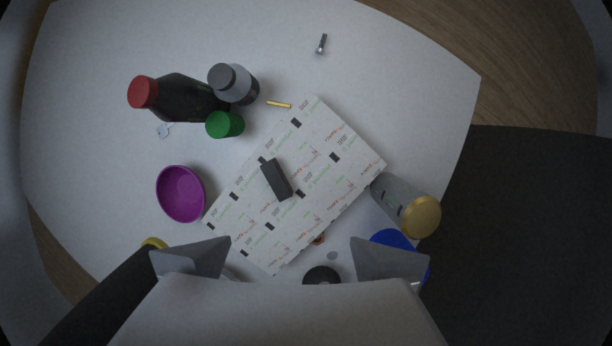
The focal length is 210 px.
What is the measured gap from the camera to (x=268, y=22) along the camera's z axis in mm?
278

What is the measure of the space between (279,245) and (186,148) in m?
0.221

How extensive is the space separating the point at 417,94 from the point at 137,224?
604 mm

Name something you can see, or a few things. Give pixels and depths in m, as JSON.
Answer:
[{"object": "nut", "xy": [319, 239], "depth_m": 0.344}, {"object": "box", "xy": [313, 176], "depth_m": 0.273}, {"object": "block", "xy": [277, 180], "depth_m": 0.251}, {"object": "bottle", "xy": [175, 97], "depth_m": 0.170}, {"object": "can", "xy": [406, 205], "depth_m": 0.205}, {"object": "cylinder", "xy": [224, 125], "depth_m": 0.248}]

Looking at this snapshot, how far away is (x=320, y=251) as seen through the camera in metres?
0.357

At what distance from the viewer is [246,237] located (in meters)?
0.293

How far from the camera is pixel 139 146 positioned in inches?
12.57

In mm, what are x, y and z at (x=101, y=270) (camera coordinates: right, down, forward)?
(-645, 309, 397)

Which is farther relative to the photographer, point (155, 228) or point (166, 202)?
point (155, 228)

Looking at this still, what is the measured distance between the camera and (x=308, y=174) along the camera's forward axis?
27.3 centimetres

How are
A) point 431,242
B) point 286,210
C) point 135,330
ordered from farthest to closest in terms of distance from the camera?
point 431,242 > point 286,210 > point 135,330

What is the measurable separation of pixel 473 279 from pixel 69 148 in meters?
1.121

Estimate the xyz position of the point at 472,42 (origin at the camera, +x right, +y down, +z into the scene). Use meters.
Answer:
(1.178, -0.925, 0.974)

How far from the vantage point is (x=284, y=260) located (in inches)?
11.81

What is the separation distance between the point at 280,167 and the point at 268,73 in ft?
0.491

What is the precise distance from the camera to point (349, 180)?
274 millimetres

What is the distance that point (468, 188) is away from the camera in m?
0.517

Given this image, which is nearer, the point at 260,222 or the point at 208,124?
the point at 208,124
